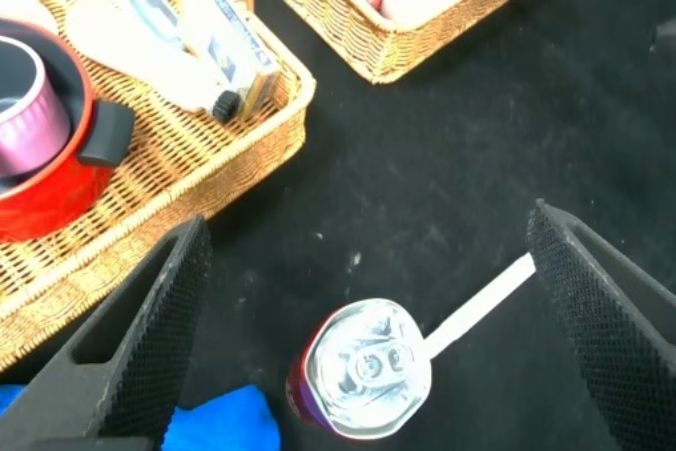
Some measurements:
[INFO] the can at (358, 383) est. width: 50 millimetres
